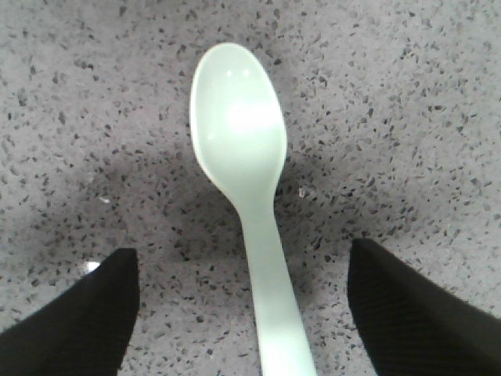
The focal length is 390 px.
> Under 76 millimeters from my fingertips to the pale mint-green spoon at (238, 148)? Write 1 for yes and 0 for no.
1
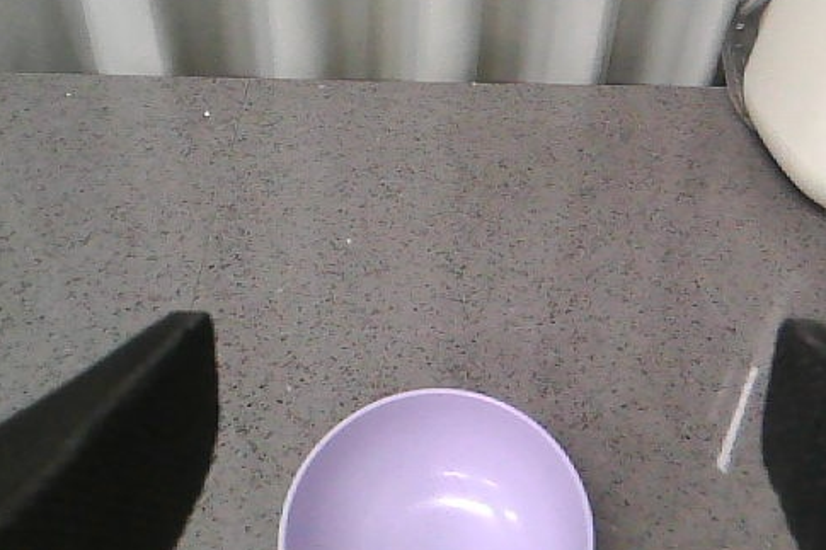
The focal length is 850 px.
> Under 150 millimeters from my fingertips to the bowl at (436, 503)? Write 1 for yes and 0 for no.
0
